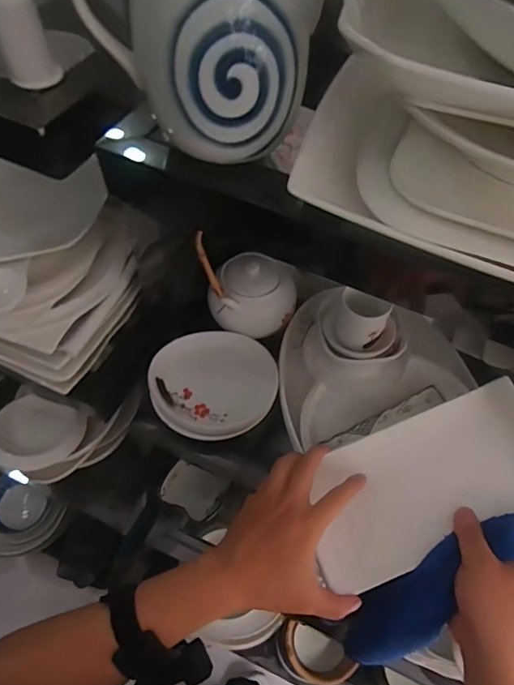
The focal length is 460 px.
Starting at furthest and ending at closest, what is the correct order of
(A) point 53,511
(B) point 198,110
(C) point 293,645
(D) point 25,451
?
(A) point 53,511
(C) point 293,645
(D) point 25,451
(B) point 198,110

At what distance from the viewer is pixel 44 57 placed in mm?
474

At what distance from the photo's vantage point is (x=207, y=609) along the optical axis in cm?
36.2

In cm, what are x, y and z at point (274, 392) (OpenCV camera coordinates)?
(2.5, 7.4, 63.9)

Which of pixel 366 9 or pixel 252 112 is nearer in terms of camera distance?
pixel 252 112

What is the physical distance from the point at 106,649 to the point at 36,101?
482 millimetres

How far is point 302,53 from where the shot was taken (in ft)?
1.216

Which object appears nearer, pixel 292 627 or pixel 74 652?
pixel 74 652

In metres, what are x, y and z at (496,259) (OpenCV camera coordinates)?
(0.178, -0.059, 0.344)

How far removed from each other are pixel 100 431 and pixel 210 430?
39.0 centimetres

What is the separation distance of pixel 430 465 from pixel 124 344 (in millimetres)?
499

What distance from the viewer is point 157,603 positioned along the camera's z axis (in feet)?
1.181

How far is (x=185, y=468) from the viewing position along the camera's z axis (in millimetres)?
884

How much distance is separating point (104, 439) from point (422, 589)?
0.719 meters

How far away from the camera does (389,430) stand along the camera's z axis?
45.3 cm

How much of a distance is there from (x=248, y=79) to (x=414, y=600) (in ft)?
1.468

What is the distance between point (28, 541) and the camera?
51.97 inches

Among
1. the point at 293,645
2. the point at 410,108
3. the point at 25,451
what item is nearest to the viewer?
the point at 410,108

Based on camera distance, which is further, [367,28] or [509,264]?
[367,28]

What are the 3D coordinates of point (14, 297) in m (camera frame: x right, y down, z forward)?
(-0.300, -0.049, 0.607)

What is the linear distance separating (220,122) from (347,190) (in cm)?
10.3

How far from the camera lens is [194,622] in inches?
14.18

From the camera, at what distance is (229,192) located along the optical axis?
44.1 cm
